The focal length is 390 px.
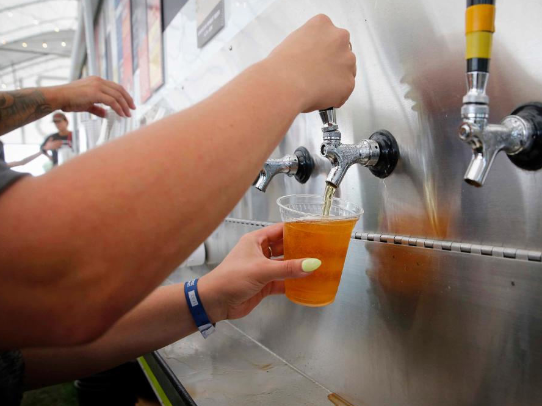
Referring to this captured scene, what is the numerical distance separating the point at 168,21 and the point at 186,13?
289 millimetres

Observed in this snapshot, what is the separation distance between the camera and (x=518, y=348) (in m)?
0.51

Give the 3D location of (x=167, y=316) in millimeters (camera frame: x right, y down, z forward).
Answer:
(-226, 249, 854)

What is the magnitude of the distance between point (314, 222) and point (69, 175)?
0.33 metres

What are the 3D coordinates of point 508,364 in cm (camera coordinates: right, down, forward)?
(32, 22, 52)

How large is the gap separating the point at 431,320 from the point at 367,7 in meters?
0.58

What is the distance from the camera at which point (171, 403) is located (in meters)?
0.79

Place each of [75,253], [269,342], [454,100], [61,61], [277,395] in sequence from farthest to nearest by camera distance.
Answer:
[61,61] > [269,342] > [277,395] > [454,100] > [75,253]

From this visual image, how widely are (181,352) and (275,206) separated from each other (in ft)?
1.54

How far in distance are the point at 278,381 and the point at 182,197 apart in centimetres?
68

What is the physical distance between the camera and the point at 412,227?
2.17ft

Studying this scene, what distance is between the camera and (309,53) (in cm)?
48

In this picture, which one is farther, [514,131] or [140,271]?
[514,131]

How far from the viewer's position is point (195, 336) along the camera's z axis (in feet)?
3.81

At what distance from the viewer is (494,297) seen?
0.53 meters

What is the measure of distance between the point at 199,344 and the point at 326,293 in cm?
62

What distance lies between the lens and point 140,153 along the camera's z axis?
0.35 meters

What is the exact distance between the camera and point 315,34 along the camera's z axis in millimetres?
497

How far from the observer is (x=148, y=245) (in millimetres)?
340

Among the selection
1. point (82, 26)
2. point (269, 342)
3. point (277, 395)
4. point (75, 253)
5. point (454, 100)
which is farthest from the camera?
point (82, 26)

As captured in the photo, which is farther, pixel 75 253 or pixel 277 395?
pixel 277 395

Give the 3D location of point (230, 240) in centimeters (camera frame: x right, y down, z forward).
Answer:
(-14, 13, 132)

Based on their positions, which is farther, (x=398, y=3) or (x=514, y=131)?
(x=398, y=3)
